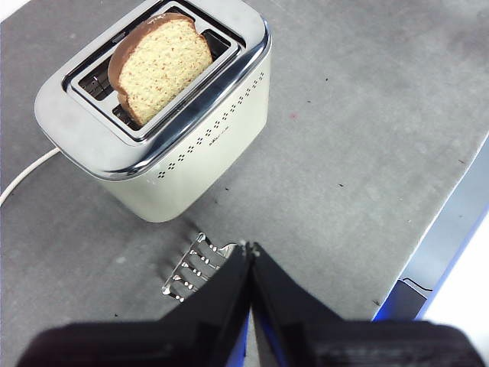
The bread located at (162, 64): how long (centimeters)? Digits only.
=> 10.3
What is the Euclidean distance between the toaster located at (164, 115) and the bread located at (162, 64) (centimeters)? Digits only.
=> 4.8
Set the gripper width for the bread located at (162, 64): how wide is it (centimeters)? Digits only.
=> 7.3
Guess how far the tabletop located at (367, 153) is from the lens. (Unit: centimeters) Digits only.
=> 52.6
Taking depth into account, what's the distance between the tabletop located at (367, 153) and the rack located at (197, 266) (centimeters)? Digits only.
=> 29.9
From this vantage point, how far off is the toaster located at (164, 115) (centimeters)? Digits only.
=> 34.5
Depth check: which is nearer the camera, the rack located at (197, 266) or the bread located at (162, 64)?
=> bread
